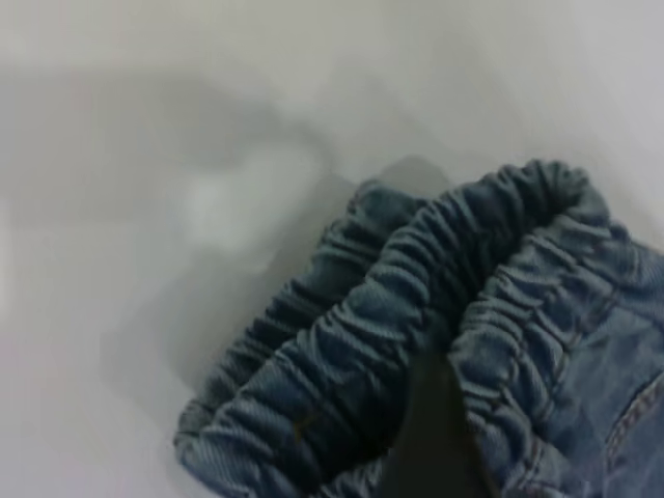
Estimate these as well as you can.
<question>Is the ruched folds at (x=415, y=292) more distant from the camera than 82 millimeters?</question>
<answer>Yes.</answer>
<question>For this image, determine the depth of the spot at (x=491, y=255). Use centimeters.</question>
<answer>17.1</answer>
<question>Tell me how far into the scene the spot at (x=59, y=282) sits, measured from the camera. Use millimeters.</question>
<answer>168</answer>
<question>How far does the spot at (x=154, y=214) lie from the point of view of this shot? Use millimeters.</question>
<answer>177</answer>
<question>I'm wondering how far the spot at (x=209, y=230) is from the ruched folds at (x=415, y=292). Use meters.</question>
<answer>0.064</answer>
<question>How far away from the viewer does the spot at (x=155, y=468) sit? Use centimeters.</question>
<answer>18.0</answer>
